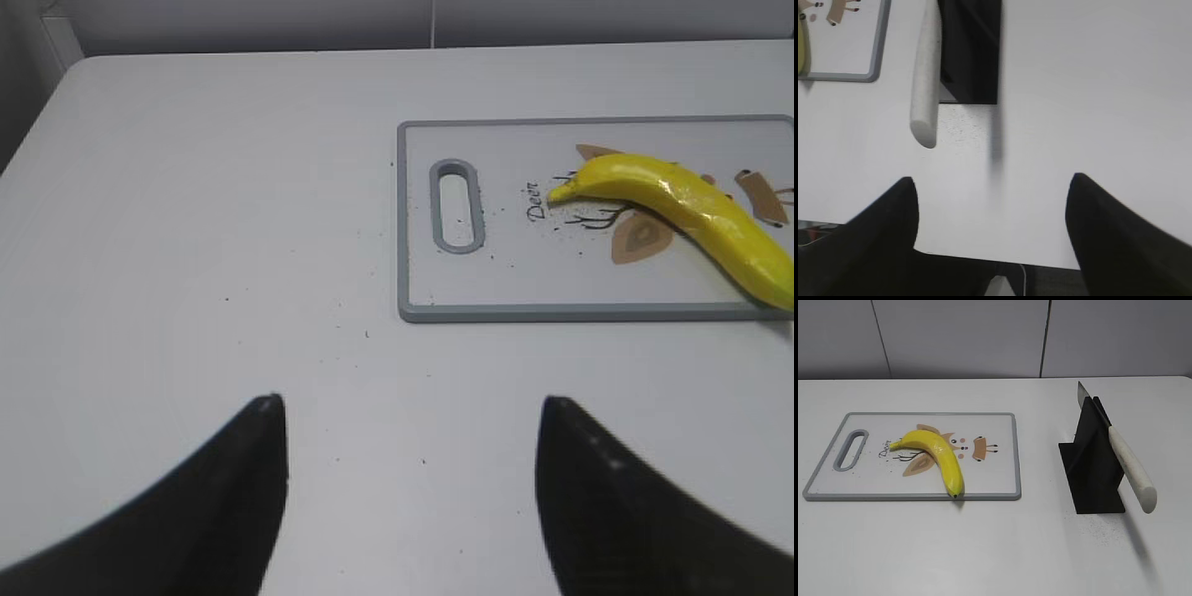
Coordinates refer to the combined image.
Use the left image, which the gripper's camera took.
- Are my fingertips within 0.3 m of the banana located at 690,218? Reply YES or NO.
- NO
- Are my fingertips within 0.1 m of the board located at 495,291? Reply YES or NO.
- NO
